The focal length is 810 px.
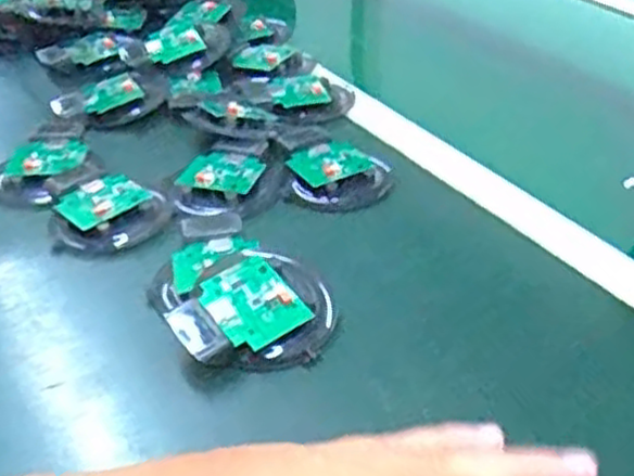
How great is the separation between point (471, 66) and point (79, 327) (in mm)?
739

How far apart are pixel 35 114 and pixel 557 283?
493 millimetres

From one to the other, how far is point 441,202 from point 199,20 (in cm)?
38.0

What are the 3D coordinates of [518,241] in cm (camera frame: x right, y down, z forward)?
(14.7, 0.2, 58.8)

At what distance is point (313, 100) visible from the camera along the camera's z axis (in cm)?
75.6

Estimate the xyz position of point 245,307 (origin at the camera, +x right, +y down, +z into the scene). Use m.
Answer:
(-0.044, 0.043, 0.500)

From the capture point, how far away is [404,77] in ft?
3.92

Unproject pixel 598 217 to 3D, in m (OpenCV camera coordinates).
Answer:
(0.345, -0.025, 0.987)

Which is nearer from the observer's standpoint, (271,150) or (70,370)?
(70,370)

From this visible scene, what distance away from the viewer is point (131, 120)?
0.74 metres

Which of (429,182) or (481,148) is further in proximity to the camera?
(481,148)

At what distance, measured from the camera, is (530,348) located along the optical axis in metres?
0.51

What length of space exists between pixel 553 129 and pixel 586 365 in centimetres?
58.2

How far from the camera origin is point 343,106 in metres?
0.76

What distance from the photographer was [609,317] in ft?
1.71

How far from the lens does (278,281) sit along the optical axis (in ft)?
1.69

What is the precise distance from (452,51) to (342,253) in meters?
0.64

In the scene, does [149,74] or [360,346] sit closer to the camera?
[360,346]

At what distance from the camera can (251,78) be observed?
81.6 cm

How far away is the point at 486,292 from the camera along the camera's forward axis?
21.43 inches

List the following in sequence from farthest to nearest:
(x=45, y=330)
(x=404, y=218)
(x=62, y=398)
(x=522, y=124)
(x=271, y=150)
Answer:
1. (x=522, y=124)
2. (x=271, y=150)
3. (x=404, y=218)
4. (x=45, y=330)
5. (x=62, y=398)

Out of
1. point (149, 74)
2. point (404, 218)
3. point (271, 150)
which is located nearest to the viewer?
point (404, 218)

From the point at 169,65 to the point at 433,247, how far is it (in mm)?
370
